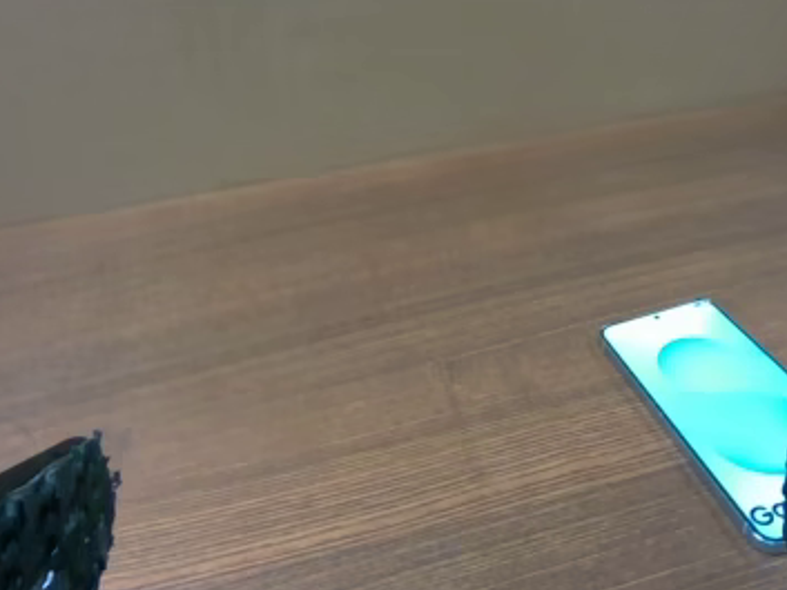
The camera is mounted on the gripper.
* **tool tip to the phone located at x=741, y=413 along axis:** 0.188 metres.
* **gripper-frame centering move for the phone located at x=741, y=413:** Right: 0.127 metres; down: 0.150 metres.
